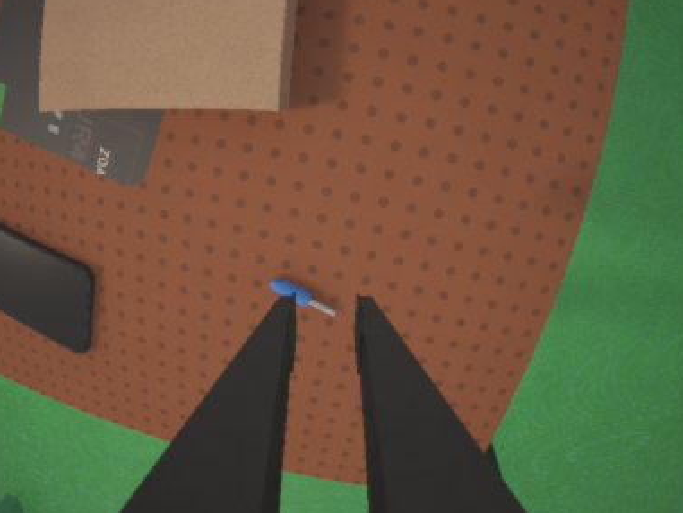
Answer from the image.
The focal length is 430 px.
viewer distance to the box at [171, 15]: 18 cm.
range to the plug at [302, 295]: 25 cm.
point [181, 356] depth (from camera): 28 cm.
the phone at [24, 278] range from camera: 26 cm.
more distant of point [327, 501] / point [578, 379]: Point [327, 501].
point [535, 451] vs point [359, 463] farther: Point [535, 451].
